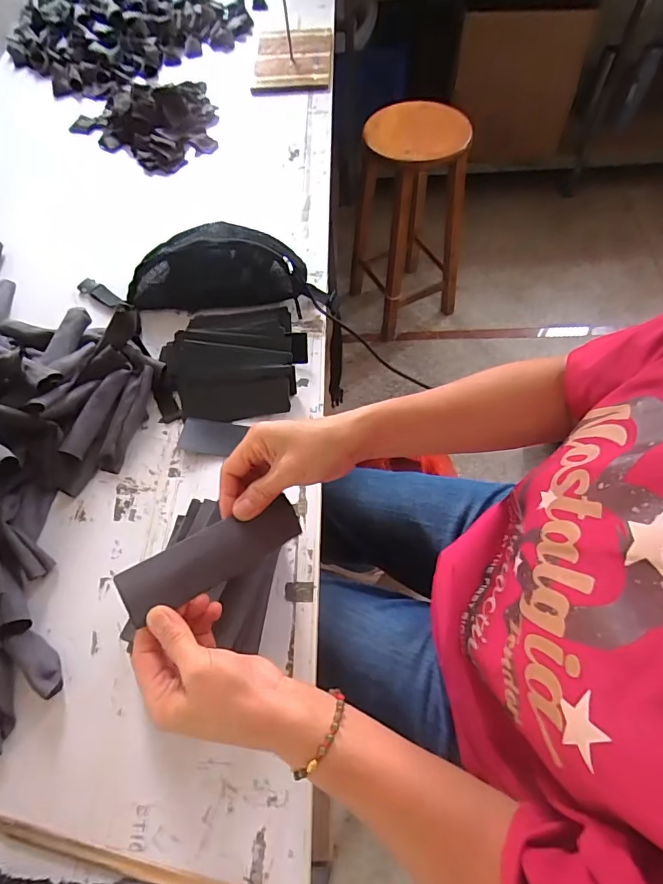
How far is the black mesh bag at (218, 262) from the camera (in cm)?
73.6
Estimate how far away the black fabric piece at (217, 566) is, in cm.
38.3
